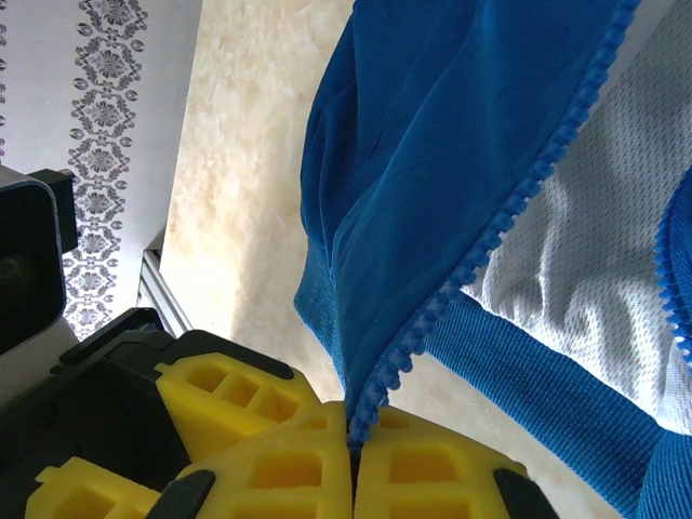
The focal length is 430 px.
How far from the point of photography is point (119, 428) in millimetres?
132

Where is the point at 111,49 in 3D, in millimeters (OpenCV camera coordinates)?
(-280, -257, 503)

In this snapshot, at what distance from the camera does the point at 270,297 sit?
357 millimetres

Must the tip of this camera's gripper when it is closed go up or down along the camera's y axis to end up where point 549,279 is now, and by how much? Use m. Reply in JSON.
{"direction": "up", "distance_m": 0.029}

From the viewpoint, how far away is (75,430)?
119 millimetres

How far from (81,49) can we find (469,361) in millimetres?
548

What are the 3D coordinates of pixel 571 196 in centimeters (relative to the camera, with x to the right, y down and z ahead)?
(8.9, -2.7, 16.7)

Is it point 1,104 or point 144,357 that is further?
point 1,104

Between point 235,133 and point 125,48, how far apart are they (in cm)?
23.5

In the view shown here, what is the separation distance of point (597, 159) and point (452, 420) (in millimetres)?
140

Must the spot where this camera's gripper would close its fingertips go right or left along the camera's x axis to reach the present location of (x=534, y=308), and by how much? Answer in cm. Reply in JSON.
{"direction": "right", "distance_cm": 7.7}

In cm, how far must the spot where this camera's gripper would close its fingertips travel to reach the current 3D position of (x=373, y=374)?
2.1

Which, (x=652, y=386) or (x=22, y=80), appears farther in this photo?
(x=22, y=80)

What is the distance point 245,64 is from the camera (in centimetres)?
38.9

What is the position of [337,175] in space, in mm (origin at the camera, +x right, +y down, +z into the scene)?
(-5, -51, 248)

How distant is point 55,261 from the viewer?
0.113 metres

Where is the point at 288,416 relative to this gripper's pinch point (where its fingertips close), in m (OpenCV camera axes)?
(-0.018, 0.009, 0.030)

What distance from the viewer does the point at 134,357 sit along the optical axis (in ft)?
0.422

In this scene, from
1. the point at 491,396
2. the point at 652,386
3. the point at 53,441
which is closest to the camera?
the point at 53,441

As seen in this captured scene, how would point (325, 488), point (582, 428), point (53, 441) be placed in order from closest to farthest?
point (325, 488) → point (53, 441) → point (582, 428)

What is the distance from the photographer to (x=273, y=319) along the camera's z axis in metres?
0.354

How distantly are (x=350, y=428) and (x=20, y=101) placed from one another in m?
0.584

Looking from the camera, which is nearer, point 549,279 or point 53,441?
point 53,441

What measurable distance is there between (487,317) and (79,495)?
0.526 feet

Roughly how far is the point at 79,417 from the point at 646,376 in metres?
0.182

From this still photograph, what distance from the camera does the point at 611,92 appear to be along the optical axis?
0.157 meters

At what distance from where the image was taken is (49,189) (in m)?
0.104
